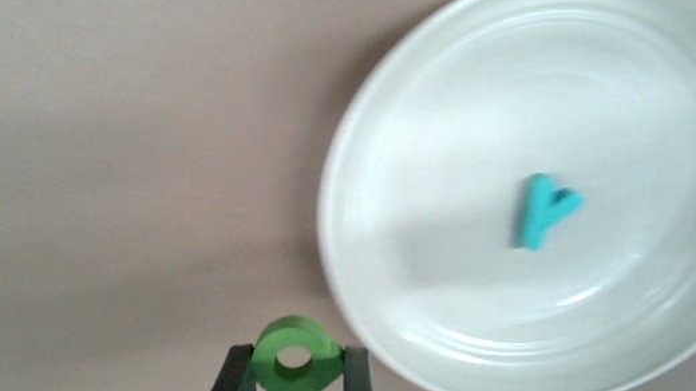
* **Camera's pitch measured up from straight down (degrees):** 20°
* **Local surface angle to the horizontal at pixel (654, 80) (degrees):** 13°
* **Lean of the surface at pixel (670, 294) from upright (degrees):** 64°
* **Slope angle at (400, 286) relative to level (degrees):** 17°
